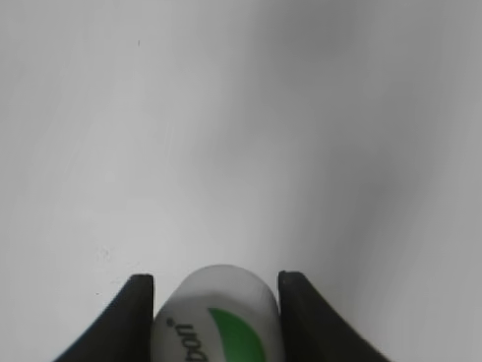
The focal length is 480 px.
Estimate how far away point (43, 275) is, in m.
0.25
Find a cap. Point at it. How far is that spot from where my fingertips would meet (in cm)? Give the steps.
Where the fingertips would meet: at (217, 312), depth ≈ 12.1 cm
Cap: at (216, 352), depth ≈ 10.3 cm
Ahead = object depth - fingertip depth = 10.3 - 12.1 = -1.8 cm
Right of the fingertips ≈ 0.0 cm
Down from the fingertips ≈ 0.5 cm
Distance = √(ahead² + right² + down²) = √((-1.8)² + 0.0² + 0.5²) = 1.9 cm
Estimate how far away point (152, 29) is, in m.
0.22
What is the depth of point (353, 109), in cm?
22.4
